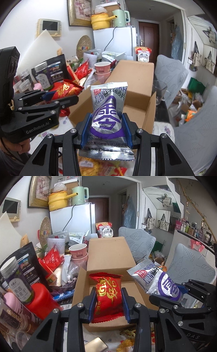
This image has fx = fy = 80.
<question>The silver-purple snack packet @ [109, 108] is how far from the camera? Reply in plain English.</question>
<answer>Looking through the camera, the silver-purple snack packet @ [109, 108] is about 0.101 metres away.</answer>
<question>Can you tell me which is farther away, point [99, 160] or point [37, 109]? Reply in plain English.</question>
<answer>Checking point [99, 160] against point [37, 109], the farther from the camera turns out to be point [99, 160].</answer>
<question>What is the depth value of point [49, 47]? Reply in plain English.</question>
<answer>Looking through the camera, point [49, 47] is about 0.423 metres away.</answer>
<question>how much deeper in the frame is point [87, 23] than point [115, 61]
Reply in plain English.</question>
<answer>Point [87, 23] sits deeper in the scene than point [115, 61], by 0.219 metres.</answer>
